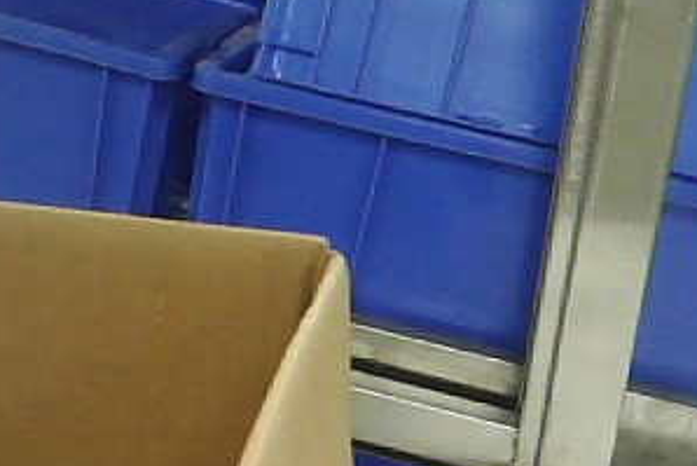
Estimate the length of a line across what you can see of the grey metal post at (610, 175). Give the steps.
True span ≈ 6.5 cm
Opposite edges: (561, 167), (664, 184)
Apparent span = sqrt((664 - 561)^2 + (184 - 167)^2) = 104 px
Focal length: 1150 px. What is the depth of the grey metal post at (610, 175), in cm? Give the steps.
Distance = focal length * true span / apparent span = 1150 * 6.5 / 104 = 71.9 cm
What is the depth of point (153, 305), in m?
0.436
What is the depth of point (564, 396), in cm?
78.8
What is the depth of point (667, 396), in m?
0.816
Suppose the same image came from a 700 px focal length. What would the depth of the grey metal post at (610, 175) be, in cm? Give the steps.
Distance = focal length * true span / apparent span = 700 * 6.5 / 104 = 43.8 cm
